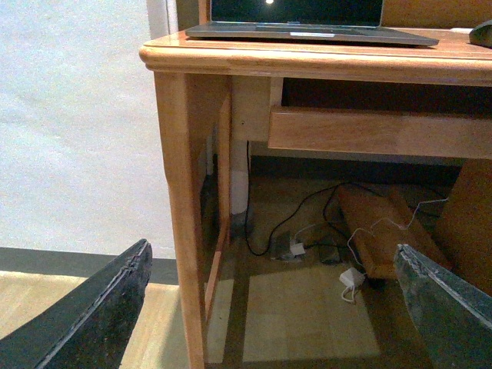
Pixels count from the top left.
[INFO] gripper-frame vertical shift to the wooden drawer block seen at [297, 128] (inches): 1.7 down
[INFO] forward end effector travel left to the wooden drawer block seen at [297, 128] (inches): 10.0
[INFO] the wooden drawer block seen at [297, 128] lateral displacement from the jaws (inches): 2.0 to the right
